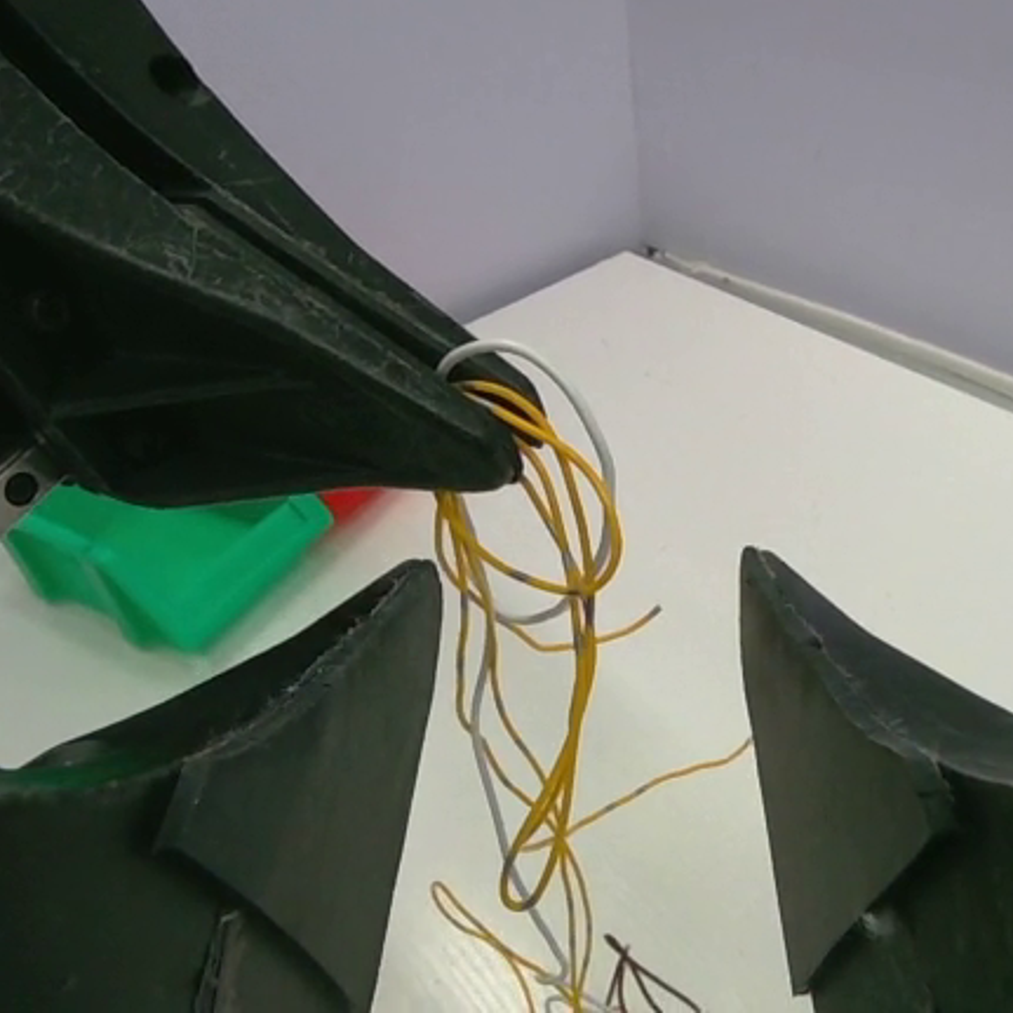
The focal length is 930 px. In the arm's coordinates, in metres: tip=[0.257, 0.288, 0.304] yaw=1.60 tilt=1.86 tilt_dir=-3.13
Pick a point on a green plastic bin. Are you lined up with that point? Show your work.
Green plastic bin: at (163, 600)
Going straight down, the gripper lands: below the image
Error right in the image ~ -0.261 m
Error up in the image ~ 0.262 m
Image right, in the arm's axes = (cos(yaw), sin(yaw)) = (cos(1.60), sin(1.60)) = (-0.029, 1.000)
Image up, in the arm's axes = (-sin(yaw), cos(yaw)) = (-1.000, -0.029)
Move = error right * image right + error up * image up = -0.261 * (-0.029, 1.000) + 0.262 * (-1.000, -0.029) = (-0.254, -0.269) m
Target = tip + move = (0.257, 0.288) + (-0.254, -0.269) = (0.003, 0.019) m
Length of the move = sqrt((-0.254)**2 + (-0.269)**2) = 0.370 m
Lined up (within 0.02 m)? 0.370 >= 0.02, so no
